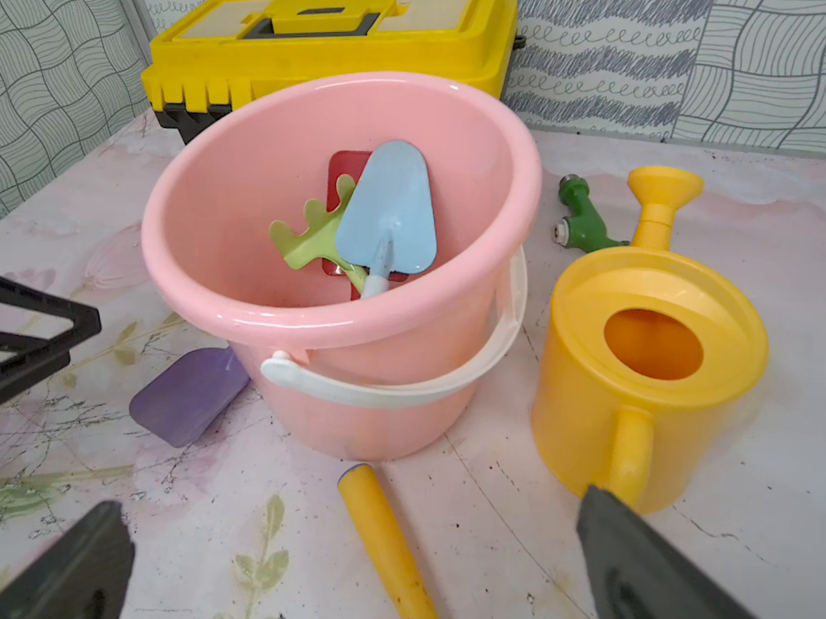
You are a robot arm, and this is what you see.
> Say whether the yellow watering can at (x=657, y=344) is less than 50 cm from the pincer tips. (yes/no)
yes
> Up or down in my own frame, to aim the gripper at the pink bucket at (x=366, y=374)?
down
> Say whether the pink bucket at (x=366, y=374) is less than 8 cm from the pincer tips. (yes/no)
no
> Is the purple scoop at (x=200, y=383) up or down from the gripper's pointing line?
down
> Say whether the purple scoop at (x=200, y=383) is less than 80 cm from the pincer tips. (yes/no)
yes
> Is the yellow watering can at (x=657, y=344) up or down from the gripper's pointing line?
down
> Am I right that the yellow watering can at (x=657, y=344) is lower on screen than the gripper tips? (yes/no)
no
